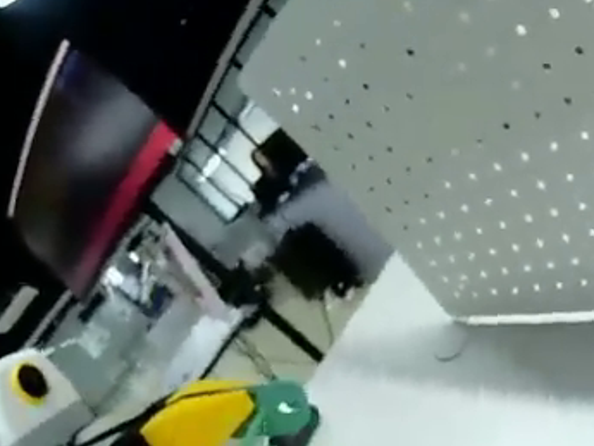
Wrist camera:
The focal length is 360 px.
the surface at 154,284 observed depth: 4.65 meters
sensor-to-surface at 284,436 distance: 0.44 meters
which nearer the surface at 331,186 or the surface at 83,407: The surface at 83,407
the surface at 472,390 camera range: 0.31 meters
